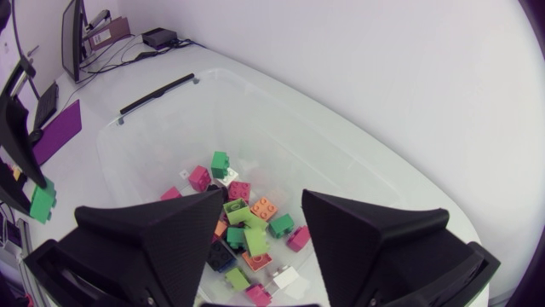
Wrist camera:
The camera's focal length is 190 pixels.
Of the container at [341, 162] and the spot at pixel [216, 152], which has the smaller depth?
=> container at [341, 162]
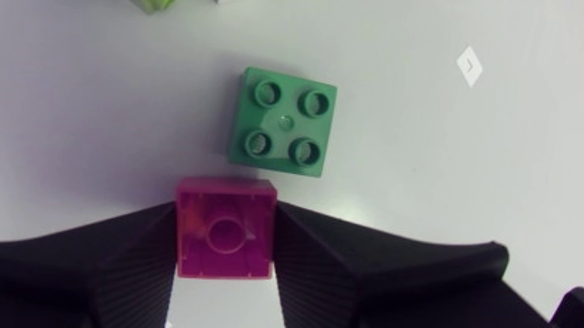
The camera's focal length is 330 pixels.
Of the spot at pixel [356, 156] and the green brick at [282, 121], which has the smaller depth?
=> green brick at [282, 121]
